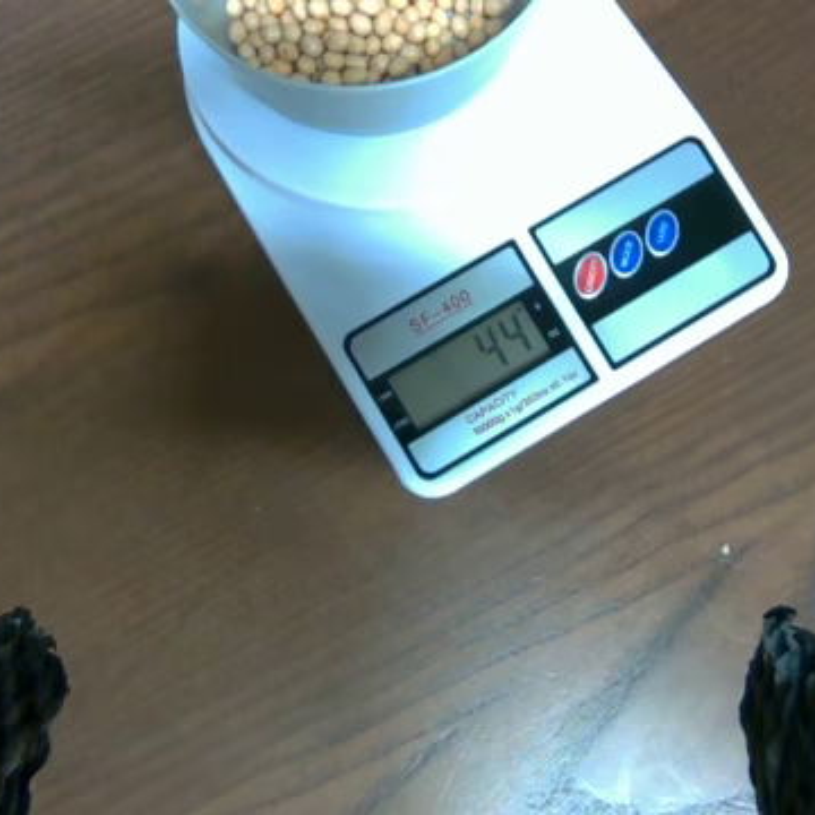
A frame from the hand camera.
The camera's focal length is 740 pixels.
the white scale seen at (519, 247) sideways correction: Right 4cm.
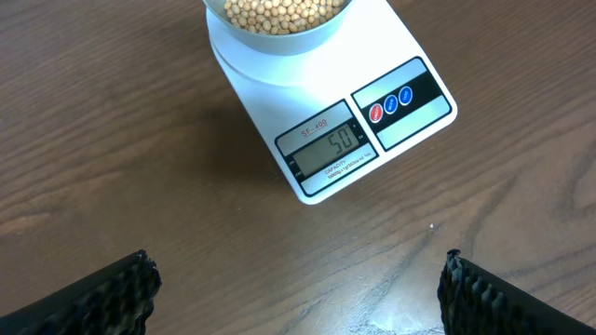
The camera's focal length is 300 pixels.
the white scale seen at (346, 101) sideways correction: Right 4cm.
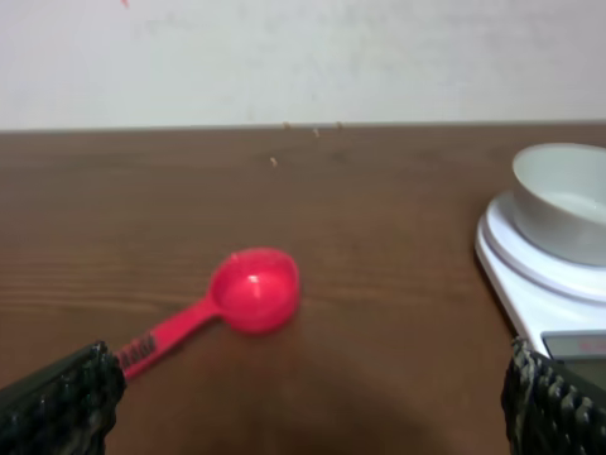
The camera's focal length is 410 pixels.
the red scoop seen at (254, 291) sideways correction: Left 5cm.
